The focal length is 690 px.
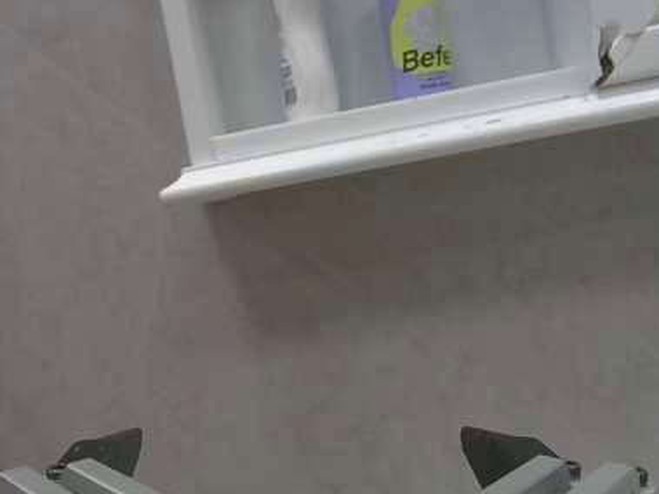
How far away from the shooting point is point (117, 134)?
0.595 metres

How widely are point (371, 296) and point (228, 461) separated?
200 millimetres

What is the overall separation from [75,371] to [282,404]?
0.636ft

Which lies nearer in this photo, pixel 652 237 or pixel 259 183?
pixel 259 183

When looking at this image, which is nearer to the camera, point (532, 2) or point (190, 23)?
point (190, 23)

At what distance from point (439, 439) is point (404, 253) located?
16.7cm

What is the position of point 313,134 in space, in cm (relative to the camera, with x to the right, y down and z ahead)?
(-1.2, -7.7, 48.2)

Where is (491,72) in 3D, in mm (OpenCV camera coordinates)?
(129, -141, 578)

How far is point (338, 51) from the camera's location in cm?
58.0

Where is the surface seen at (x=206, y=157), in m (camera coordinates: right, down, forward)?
(-0.089, -0.064, 0.488)

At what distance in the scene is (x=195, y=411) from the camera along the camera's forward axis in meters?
0.611

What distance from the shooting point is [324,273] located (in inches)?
23.54

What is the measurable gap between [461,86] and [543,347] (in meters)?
0.229

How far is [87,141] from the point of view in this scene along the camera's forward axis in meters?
0.596

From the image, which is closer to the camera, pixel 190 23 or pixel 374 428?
pixel 190 23

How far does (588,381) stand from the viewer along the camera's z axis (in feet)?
1.967

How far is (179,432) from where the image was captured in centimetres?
61.3

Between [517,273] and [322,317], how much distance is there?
168 millimetres

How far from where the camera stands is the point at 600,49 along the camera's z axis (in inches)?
18.30

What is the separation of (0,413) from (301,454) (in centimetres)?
28.7

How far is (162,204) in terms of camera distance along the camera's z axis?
1.962 ft
